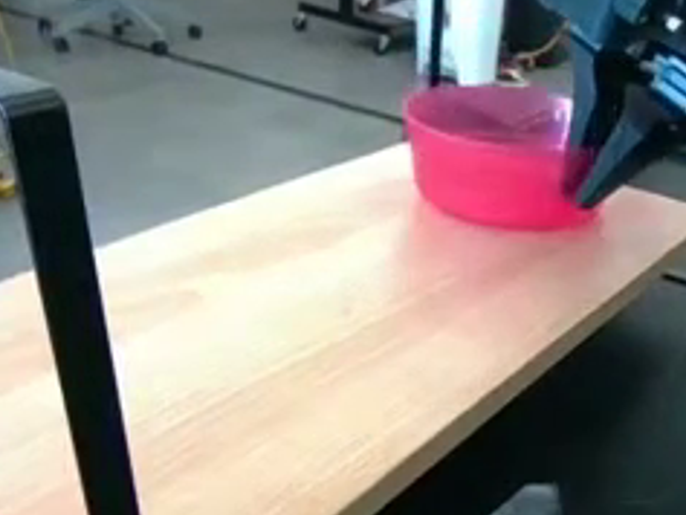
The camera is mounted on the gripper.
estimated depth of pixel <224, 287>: 0.418 m
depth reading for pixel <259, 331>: 0.384 m
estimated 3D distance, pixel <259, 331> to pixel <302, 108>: 3.222 m
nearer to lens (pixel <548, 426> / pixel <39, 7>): pixel <548, 426>
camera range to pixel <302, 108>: 3.557 m
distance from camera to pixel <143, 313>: 0.395 m
